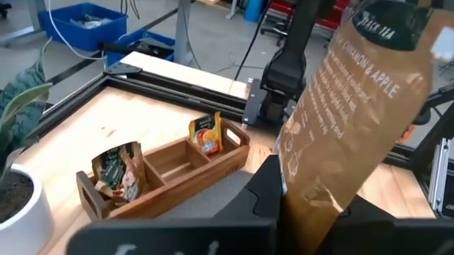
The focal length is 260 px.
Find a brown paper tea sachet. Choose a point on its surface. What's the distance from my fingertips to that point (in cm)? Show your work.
Where the fingertips would meet: at (287, 169), depth ≈ 11.0 cm
Brown paper tea sachet: at (359, 112), depth ≈ 6.3 cm
Ahead = object depth − fingertip depth = 6.3 − 11.0 = -4.7 cm
Right of the fingertips ≈ 1.3 cm
Down from the fingertips ≈ -2.1 cm
Total distance = √(ahead² + right² + down²) = √((-4.7)² + 1.3² + (-2.1)²) = 5.3 cm
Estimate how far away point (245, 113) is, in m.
0.582
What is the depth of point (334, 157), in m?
0.066
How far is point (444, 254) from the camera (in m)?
0.035
